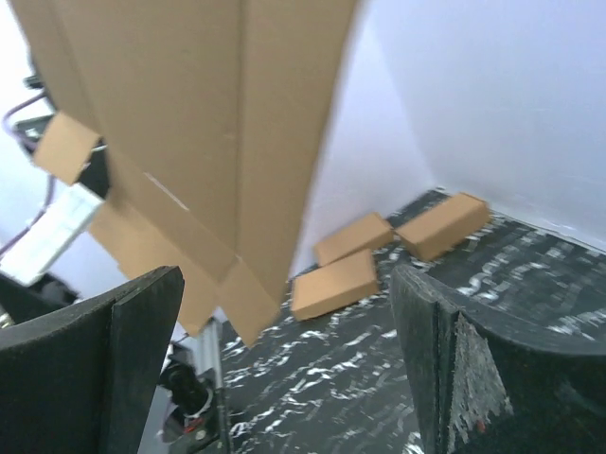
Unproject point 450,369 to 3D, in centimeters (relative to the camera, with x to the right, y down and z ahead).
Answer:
(3.5, 3.3, 8.7)

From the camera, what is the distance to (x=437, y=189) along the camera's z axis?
1.035 m

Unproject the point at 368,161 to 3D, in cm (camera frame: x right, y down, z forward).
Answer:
(17.6, -18.8, 100.9)

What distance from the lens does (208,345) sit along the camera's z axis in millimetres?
952

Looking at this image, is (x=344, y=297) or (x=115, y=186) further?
(x=344, y=297)

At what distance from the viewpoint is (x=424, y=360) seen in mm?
102

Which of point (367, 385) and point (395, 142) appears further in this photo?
point (395, 142)

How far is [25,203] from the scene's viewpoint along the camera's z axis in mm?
841

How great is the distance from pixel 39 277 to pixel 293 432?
479 millimetres

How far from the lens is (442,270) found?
751 millimetres

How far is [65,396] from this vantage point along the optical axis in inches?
3.16

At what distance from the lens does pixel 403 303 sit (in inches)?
4.68

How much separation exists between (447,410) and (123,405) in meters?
0.085

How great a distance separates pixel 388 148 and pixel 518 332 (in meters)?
0.991

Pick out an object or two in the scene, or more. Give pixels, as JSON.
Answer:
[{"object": "sheet", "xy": [188, 113]}]

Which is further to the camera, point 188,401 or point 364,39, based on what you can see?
point 364,39

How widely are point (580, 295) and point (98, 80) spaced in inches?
26.52

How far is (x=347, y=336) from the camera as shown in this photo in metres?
0.734
